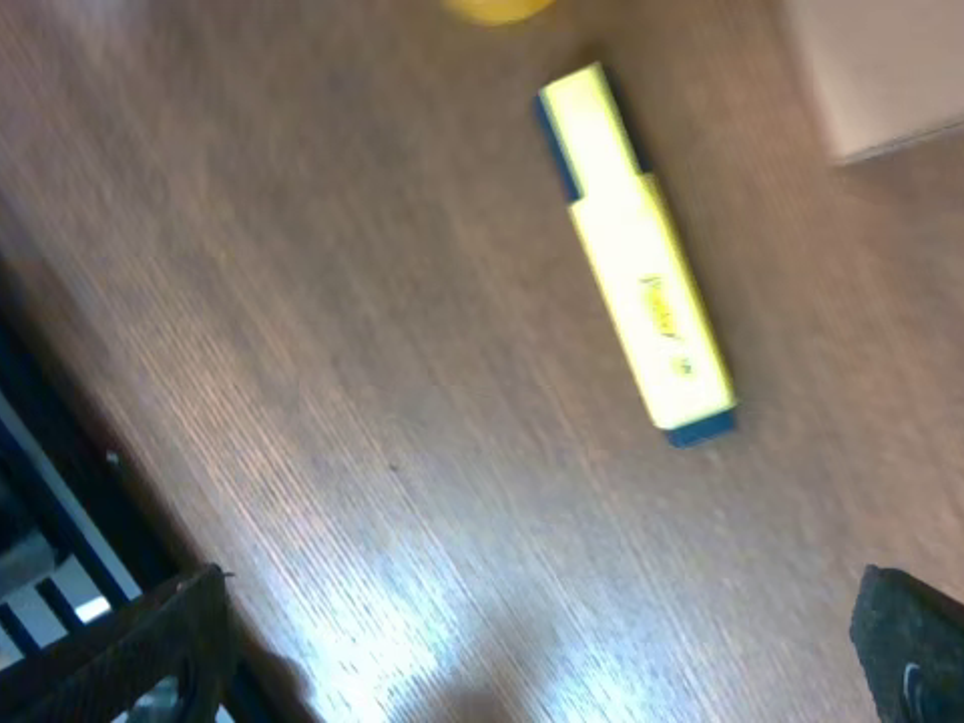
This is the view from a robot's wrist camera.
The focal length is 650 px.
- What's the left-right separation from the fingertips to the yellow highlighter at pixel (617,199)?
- right 19 mm
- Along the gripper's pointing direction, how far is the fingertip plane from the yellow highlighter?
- 128 mm
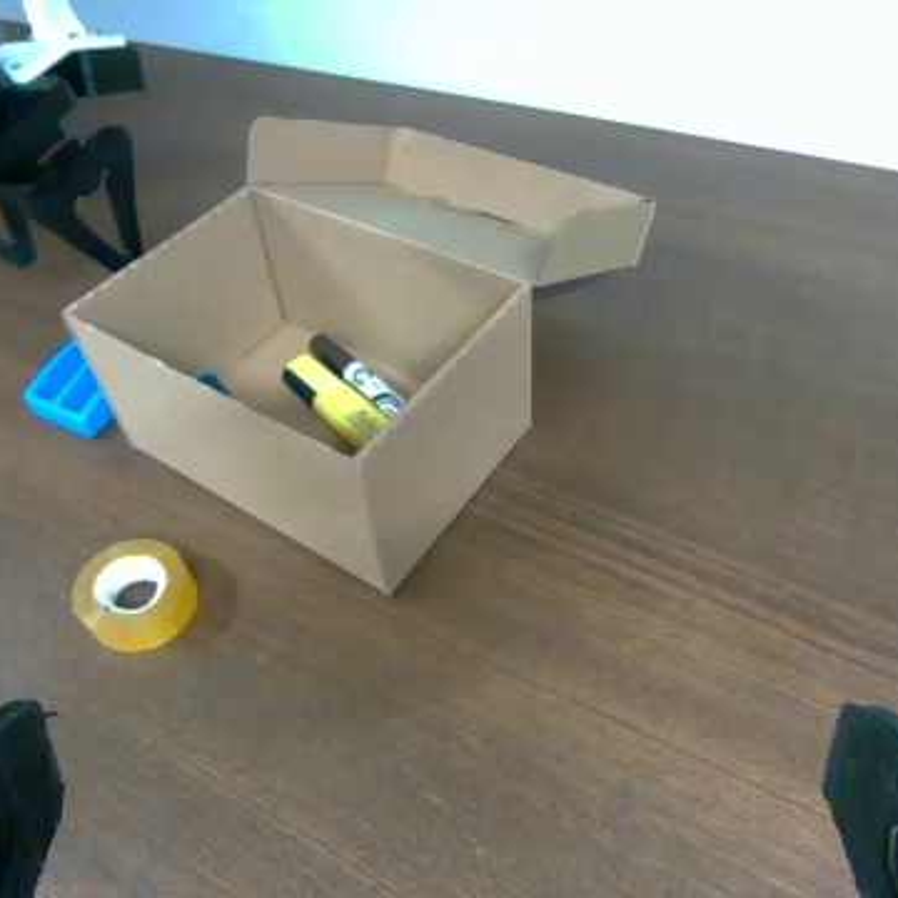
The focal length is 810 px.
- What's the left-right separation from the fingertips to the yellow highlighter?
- left 79 mm
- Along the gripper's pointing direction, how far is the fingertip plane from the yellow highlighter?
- 376 mm
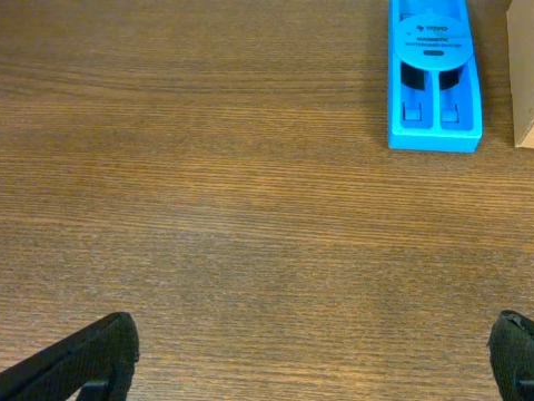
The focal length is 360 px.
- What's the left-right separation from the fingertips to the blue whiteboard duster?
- right 72 mm
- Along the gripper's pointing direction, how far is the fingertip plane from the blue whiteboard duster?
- 161 mm
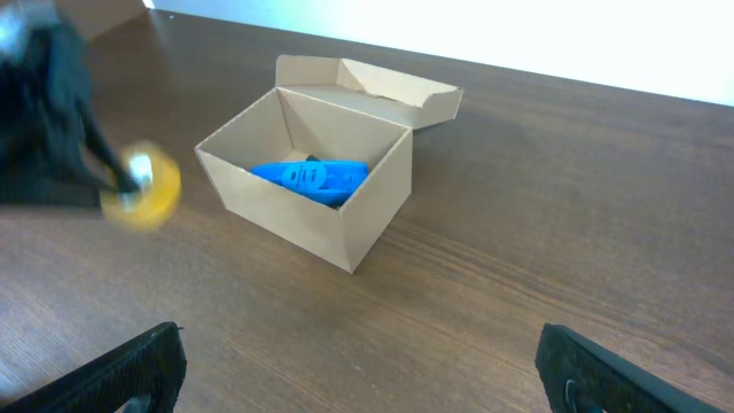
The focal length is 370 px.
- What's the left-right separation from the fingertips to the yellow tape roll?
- left 170 mm
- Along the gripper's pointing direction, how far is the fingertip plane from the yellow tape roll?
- 166 mm
